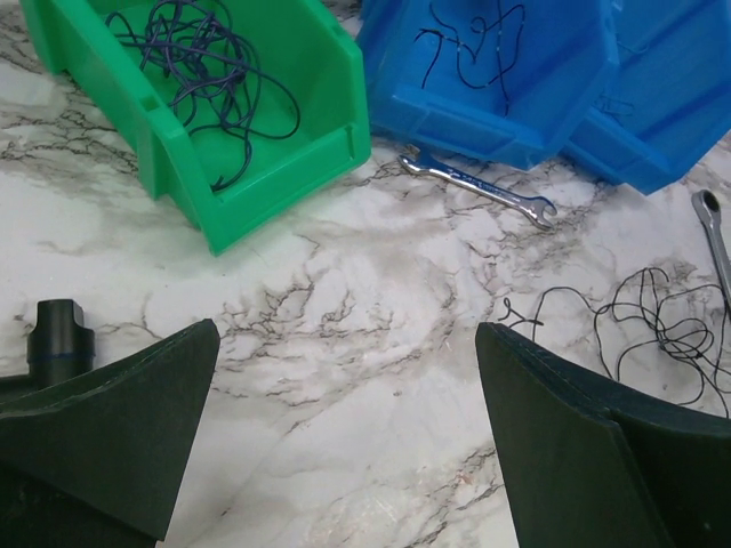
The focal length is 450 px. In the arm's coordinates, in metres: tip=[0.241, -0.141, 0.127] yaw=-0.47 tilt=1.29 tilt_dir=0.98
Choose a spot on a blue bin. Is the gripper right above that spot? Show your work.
Blue bin: at (664, 113)
Where the gripper would land: (274, 386)
Offset right in the picture ~ 0.332 m
Offset up in the picture ~ 0.264 m
Picture right, in the arm's axes = (cos(yaw), sin(yaw)) = (cos(-0.47), sin(-0.47)) = (0.892, -0.453)
Picture up, in the arm's axes = (-sin(yaw), cos(yaw)) = (0.453, 0.892)
Move = offset right * picture right + offset up * picture up = 0.332 * (0.892, -0.453) + 0.264 * (0.453, 0.892) = (0.416, 0.085) m
Target = tip + move = (0.241, -0.141) + (0.416, 0.085) = (0.657, -0.056) m
Length of the move = sqrt(0.416**2 + 0.085**2) = 0.425 m
Lined up (within 0.02 m)? 0.425 >= 0.02, so no
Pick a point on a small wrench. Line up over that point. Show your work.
Small wrench: at (425, 164)
Where the gripper would land: (274, 386)
Offset right in the picture ~ 0.100 m
Offset up in the picture ~ 0.171 m
Picture right, in the arm's axes = (cos(yaw), sin(yaw)) = (cos(-0.47), sin(-0.47)) = (0.892, -0.453)
Picture up, in the arm's axes = (-sin(yaw), cos(yaw)) = (0.453, 0.892)
Move = offset right * picture right + offset up * picture up = 0.100 * (0.892, -0.453) + 0.171 * (0.453, 0.892) = (0.167, 0.107) m
Target = tip + move = (0.241, -0.141) + (0.167, 0.107) = (0.408, -0.034) m
Length of the move = sqrt(0.167**2 + 0.107**2) = 0.198 m
Lined up before moving (within 0.02 m)? 0.198 >= 0.02, so no
